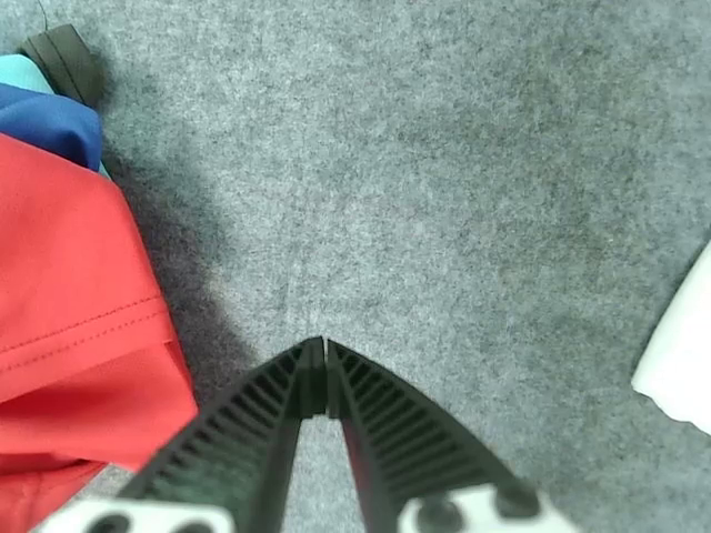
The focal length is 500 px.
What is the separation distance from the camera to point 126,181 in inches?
9.02

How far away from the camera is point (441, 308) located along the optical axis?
0.24m

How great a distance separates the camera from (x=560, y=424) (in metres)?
0.25

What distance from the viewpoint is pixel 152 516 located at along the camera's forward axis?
7.3 cm

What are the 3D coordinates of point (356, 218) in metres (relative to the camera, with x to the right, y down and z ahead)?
(0.001, -0.023, 0.232)

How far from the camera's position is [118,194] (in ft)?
0.61

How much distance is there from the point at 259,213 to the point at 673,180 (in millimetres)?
191

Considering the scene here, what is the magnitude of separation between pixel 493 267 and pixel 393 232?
0.165 ft

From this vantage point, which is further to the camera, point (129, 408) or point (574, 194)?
point (574, 194)

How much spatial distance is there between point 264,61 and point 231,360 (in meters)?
0.14

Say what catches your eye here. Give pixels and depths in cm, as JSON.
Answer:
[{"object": "red shirt", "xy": [67, 279], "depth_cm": 17.5}]

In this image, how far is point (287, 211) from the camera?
0.23 meters

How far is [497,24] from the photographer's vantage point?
219 millimetres

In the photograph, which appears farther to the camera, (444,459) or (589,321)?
(589,321)

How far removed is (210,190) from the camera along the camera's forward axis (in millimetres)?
230

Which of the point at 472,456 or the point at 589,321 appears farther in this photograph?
the point at 589,321

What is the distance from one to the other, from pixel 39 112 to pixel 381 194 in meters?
0.14

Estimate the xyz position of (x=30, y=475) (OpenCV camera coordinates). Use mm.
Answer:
(-128, 83, 199)
